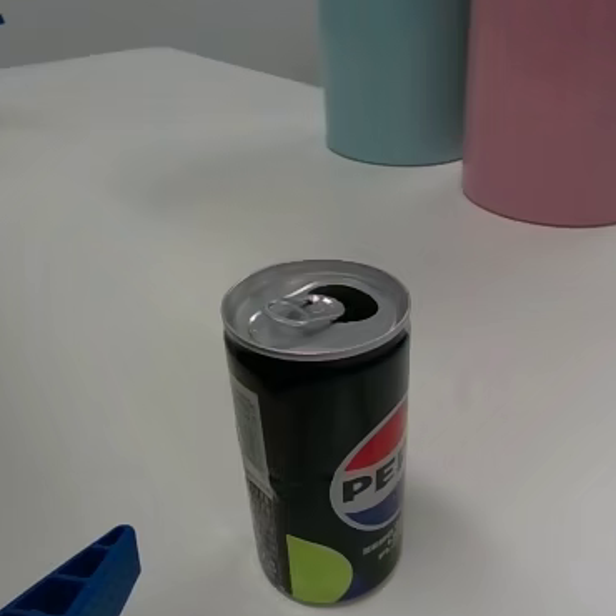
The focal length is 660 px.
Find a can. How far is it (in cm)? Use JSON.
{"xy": [317, 453], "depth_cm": 17.7}
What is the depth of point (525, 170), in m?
0.462
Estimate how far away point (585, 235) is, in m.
0.464
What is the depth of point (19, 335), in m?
0.354
